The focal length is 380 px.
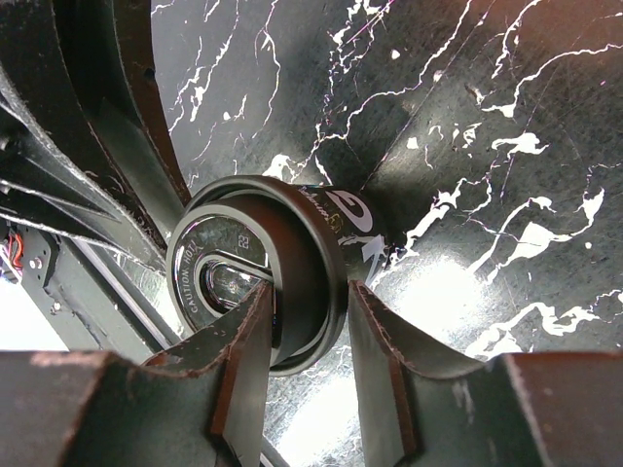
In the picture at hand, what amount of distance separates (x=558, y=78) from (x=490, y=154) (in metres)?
0.043

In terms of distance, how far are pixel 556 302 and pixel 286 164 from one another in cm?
17.5

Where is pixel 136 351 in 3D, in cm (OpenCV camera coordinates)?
(-18.1, 11.6, 38.4)

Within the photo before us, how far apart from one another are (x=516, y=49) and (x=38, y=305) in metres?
0.555

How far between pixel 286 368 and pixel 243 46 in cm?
21.0

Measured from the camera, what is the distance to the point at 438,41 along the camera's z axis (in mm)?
195

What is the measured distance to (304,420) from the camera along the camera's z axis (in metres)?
0.290

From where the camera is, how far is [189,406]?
50 mm

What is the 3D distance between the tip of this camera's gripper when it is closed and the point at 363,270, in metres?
0.045

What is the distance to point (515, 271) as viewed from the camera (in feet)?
0.647

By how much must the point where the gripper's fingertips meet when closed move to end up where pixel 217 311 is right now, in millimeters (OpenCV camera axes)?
(-39, 12, 10)

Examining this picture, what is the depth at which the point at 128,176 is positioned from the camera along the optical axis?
0.576 feet

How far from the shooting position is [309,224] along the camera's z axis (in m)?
0.142

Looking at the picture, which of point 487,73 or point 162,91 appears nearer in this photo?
point 487,73

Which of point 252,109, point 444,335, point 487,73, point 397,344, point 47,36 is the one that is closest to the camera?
point 397,344

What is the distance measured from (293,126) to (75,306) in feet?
1.137

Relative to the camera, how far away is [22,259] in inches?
18.05

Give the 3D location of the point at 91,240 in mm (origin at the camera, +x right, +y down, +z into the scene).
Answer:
(-101, 1, 171)

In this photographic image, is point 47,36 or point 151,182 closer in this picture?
point 47,36

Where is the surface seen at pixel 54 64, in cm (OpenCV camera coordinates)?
(-7.8, -5.2, 11.3)

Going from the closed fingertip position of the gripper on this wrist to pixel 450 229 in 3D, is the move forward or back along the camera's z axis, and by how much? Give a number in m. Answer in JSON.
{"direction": "forward", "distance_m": 0.061}

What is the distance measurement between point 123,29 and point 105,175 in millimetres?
52

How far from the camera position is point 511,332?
8.01 inches

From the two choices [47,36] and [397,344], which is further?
[47,36]

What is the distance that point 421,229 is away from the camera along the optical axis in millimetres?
218

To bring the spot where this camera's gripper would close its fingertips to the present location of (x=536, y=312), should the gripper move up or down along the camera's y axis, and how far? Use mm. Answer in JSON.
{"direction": "down", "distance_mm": 20}

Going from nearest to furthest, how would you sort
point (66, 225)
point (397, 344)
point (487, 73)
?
point (397, 344) → point (66, 225) → point (487, 73)
